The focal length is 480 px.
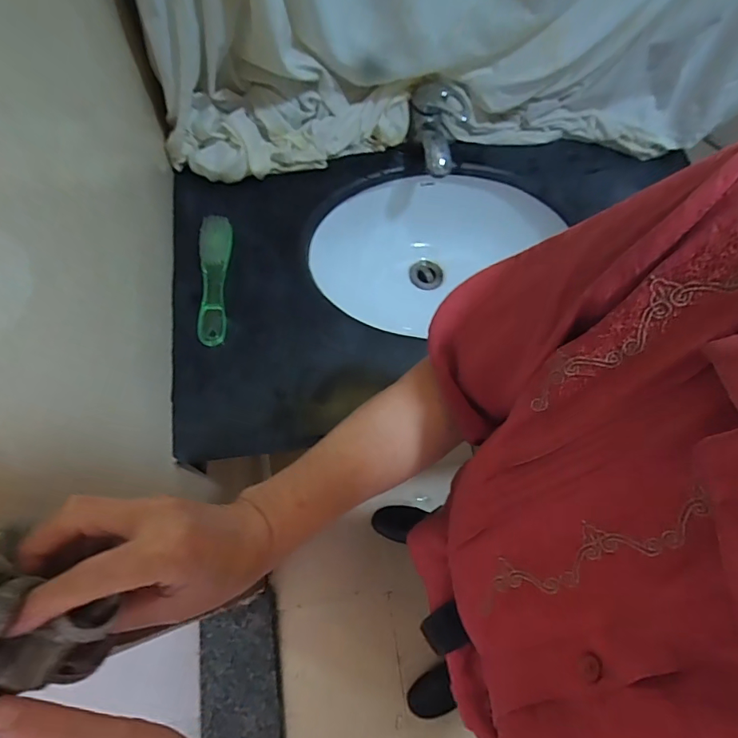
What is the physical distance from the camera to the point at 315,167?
0.73 metres

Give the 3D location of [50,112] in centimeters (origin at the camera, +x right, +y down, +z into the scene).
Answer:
(-39.4, -31.8, 59.0)

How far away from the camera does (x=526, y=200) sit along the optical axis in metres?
0.79

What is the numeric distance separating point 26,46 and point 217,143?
227 millimetres

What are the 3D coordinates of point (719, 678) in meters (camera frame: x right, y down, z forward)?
(0.145, 0.128, 0.197)

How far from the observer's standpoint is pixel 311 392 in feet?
2.00

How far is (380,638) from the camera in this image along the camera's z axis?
1178mm

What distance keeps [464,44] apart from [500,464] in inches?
23.54

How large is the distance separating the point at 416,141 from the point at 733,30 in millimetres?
435

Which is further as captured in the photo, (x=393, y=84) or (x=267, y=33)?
(x=393, y=84)

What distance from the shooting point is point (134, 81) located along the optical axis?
0.60m

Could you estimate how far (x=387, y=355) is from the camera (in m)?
0.62

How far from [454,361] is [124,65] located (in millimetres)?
566

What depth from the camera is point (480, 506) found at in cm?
30.7

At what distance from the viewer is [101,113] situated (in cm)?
61.0

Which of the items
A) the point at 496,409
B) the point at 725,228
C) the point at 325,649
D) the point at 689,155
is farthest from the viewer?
the point at 325,649

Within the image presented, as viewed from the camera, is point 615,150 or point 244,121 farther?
point 615,150

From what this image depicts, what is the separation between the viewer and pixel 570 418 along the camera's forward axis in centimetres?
25.8

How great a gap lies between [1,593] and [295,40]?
64.9 centimetres

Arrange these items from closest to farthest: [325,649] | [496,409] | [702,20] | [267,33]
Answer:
[496,409] → [267,33] → [702,20] → [325,649]

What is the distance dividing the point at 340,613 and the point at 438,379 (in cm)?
102.5

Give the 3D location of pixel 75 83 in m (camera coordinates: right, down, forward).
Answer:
(-0.356, -0.346, 0.577)

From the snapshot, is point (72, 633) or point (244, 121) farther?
point (244, 121)
